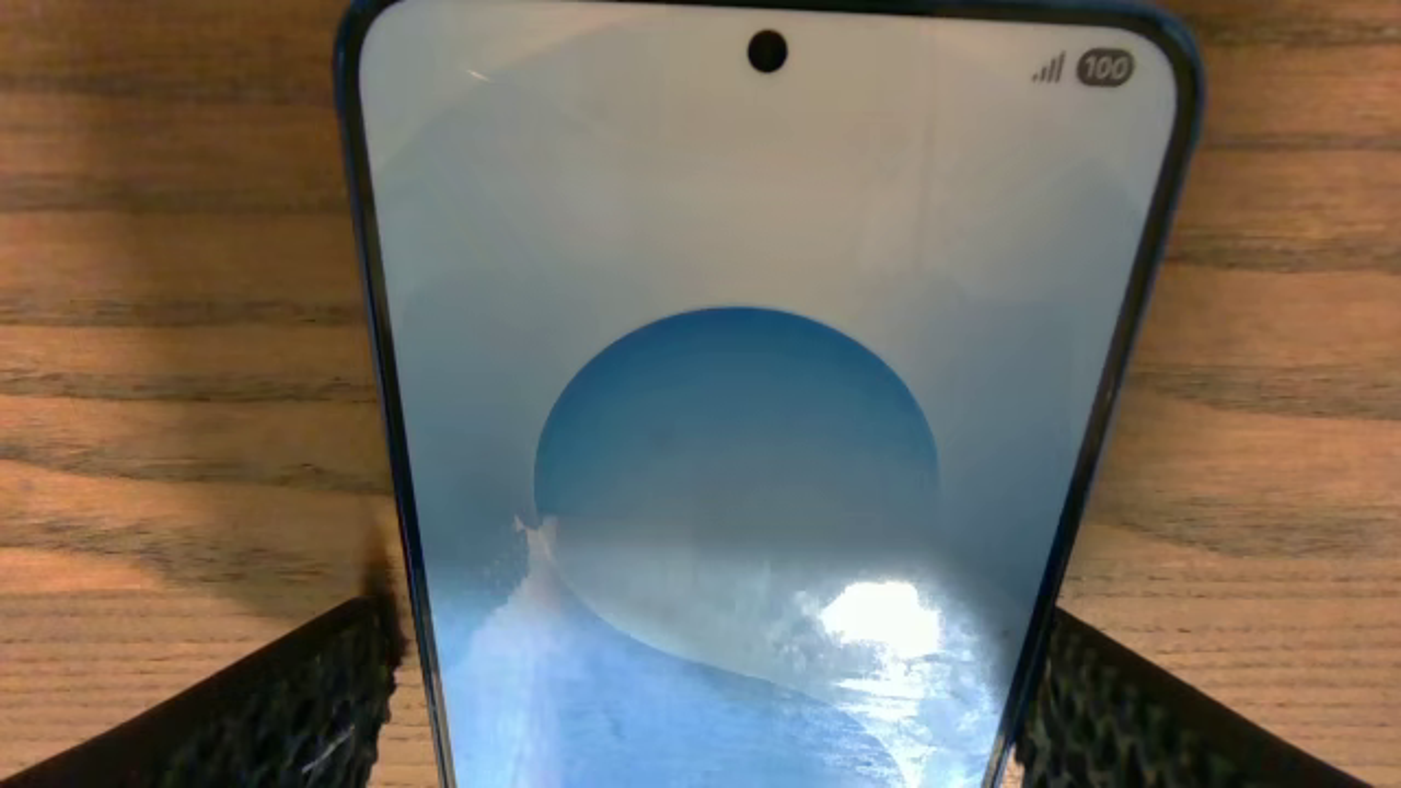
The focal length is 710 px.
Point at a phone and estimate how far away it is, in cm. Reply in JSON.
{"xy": [760, 233], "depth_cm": 6.5}
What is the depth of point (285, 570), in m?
0.091
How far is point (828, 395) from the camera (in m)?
0.072
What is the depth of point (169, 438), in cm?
8.4
